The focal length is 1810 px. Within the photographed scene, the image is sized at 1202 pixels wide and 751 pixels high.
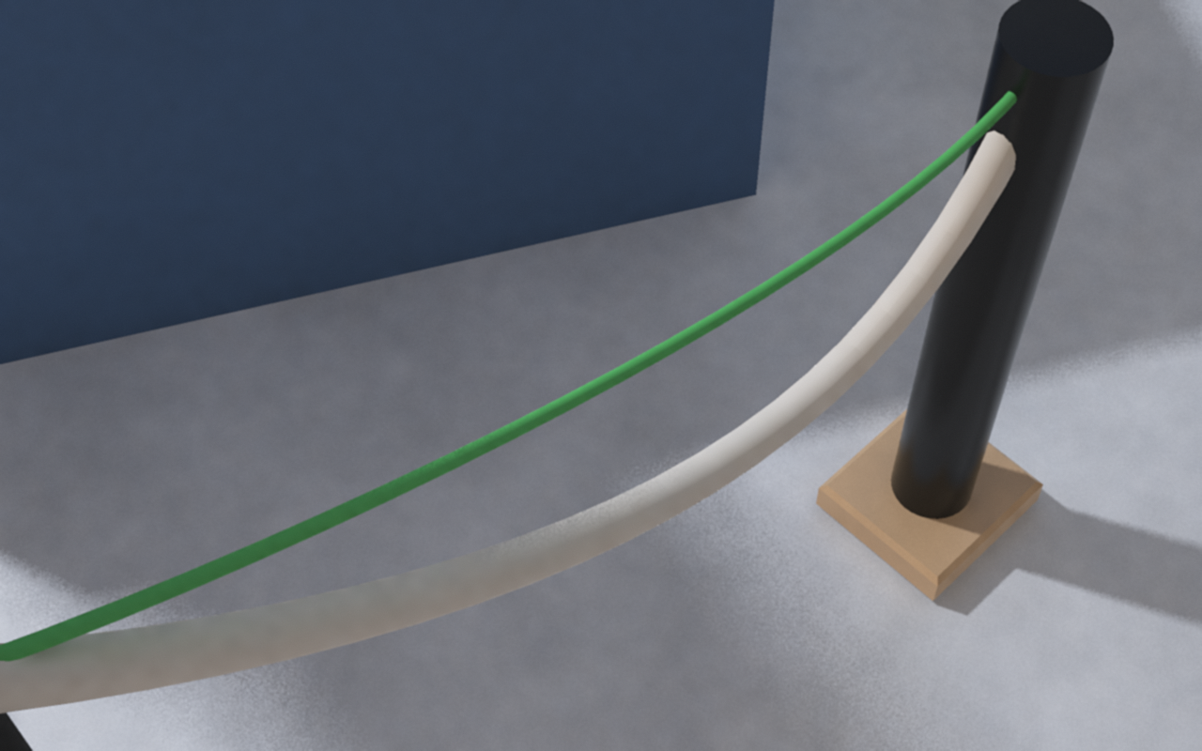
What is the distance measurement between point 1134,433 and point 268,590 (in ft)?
1.057

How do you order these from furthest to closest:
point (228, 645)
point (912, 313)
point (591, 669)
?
point (591, 669), point (912, 313), point (228, 645)

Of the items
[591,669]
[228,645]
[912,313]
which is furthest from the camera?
[591,669]

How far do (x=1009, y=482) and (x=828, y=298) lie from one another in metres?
0.110

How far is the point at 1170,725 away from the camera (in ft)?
1.996

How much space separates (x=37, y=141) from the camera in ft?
1.991

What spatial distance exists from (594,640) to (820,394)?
17.5 cm

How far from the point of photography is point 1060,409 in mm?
679

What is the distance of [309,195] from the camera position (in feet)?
2.184

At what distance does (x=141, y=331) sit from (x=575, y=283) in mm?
170

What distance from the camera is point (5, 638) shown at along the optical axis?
631 mm

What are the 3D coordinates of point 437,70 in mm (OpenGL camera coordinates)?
(-57, 106, -631)

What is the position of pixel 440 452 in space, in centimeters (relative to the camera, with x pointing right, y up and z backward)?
(-5.9, -2.8, -67.1)

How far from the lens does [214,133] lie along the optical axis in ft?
2.056

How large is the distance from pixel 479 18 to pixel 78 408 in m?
0.216

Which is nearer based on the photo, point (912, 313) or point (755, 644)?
point (912, 313)

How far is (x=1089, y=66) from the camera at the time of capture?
454mm

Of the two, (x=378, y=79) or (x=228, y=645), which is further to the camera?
(x=378, y=79)

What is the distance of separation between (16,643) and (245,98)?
35.5 cm

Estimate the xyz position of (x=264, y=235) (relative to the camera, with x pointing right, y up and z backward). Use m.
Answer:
(-0.126, 0.052, -0.677)

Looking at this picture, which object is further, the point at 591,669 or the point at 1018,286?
the point at 591,669

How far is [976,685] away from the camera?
61.7 centimetres

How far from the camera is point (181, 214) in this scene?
0.655 m
